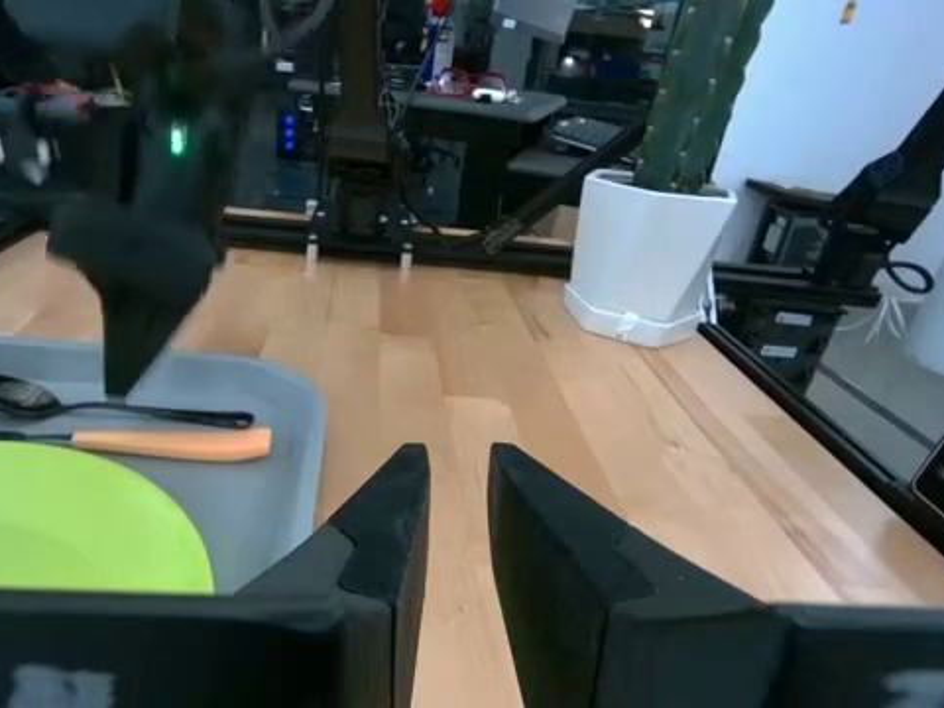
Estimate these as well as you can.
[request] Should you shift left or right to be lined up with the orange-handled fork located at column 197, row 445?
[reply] left
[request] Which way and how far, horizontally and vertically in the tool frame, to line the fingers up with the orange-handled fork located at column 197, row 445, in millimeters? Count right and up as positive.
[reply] [-130, -121]
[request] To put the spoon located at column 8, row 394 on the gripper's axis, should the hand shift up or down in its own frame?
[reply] down
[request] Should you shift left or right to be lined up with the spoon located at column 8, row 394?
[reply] left
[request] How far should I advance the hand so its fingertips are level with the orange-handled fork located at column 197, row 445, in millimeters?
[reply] 242
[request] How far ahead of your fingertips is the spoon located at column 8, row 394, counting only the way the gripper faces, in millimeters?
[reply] 266
